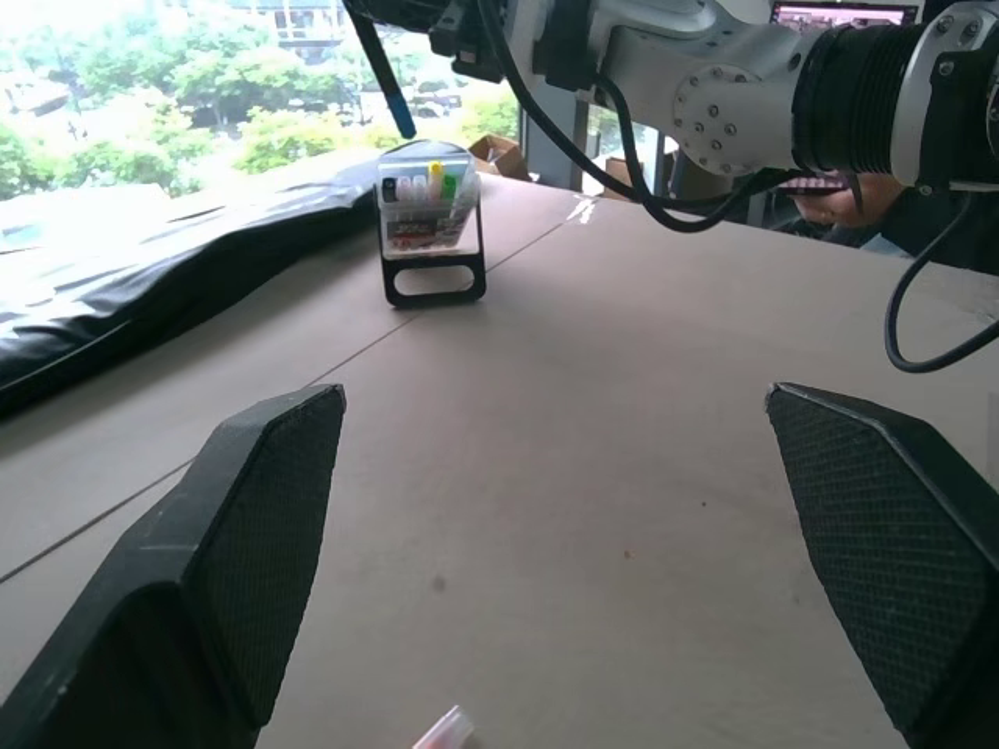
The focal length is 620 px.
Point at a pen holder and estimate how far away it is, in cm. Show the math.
Pixel: (425, 217)
Edges: (426, 159), (435, 303)
Apparent span = sqrt((435 - 426)^2 + (303 - 159)^2) = 144 px
Real span ≈ 10.5 cm
Distance from the camera = focal length * real span / apparent span = 620 * 10.5 / 144 = 45.2 cm
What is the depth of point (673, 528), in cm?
27.4
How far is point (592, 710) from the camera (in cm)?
20.6
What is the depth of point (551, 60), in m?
0.286
